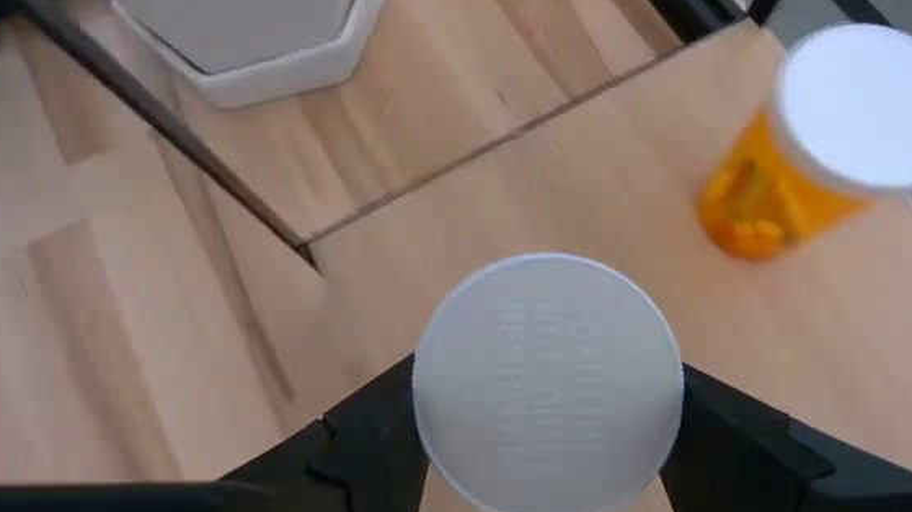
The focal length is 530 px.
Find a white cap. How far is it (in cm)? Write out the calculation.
Location: (550, 367)
Opposite edges: (413, 389), (682, 389)
Apparent size = 682 - 413 = 269 px
Real size: about 4.4 cm
Distance = focal length * real size / apparent size = 530 * 4.4 / 269 = 8.7 cm
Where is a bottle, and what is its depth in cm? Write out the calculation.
Location: (858, 136)
Opposite edges: (788, 52), (859, 209)
Apparent size = sqrt((859 - 788)^2 + (209 - 52)^2) = 172 px
Real size: about 4.4 cm
Distance = focal length * real size / apparent size = 530 * 4.4 / 172 = 13.6 cm
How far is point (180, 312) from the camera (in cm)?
23.3
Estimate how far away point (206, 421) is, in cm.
22.0
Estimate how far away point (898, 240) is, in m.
0.186
